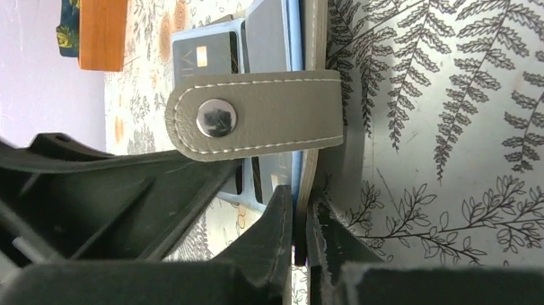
the strap @ column 280, row 113 width estimate: 22 mm
camera depth of the strap @ column 280, row 113: 109 mm
the dark VIP card @ column 204, row 54 distance from viewpoint: 202 mm
